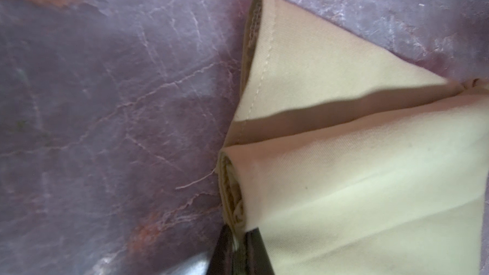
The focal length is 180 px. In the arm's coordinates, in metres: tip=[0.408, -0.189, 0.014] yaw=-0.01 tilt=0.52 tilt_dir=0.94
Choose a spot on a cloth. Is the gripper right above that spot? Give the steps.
Cloth: pixel (347, 136)
Spot straight below the gripper: (237, 235)
Offset right in the picture ≈ 0.048 m
Offset up in the picture ≈ 0.048 m
Picture right, in the arm's axes = (cos(yaw), sin(yaw)) = (cos(-0.01), sin(-0.01)) = (1.000, -0.010)
Picture up, in the arm's axes = (-sin(yaw), cos(yaw)) = (0.010, 1.000)
Move = offset right × picture right + offset up × picture up = 0.048 × (1.000, -0.010) + 0.048 × (0.010, 1.000) = (0.048, 0.048) m
Target = tip + move = (0.408, -0.189) + (0.048, 0.048) = (0.456, -0.141) m
Length of the move = √(0.048² + 0.048²) = 0.068 m
Lined up (within 0.02 m)? 0.068 ≥ 0.02, so no
